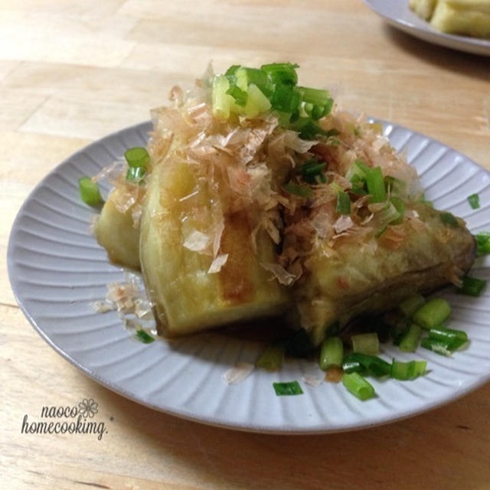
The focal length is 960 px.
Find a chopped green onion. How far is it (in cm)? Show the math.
Pixel: (366, 364)
Edges: (343, 361), (390, 369)
Apparent span = √((390 - 343)² + (369 - 361)²) = 48 px
Actual span ≈ 1.4 cm
Distance = focal length · actual span / apparent span = 960 · 1.4 / 48 = 28.0 cm
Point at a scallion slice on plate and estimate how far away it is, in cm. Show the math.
Pixel: (358, 386)
Edges: (344, 375), (373, 396)
Apparent span = √((373 - 344)² + (396 - 375)²) = 36 px
Actual span ≈ 1.0 cm
Distance = focal length · actual span / apparent span = 960 · 1.0 / 36 = 26.7 cm
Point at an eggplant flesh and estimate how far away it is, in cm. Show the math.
Pixel: (381, 271)
Edges: (297, 306), (472, 236)
Apparent span = √((472 - 297)² + (306 - 236)²) = 188 px
Actual span ≈ 5.7 cm
Distance = focal length · actual span / apparent span = 960 · 5.7 / 188 = 29.1 cm
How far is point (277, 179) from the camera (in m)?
0.30
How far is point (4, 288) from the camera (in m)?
0.34
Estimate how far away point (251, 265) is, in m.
0.28
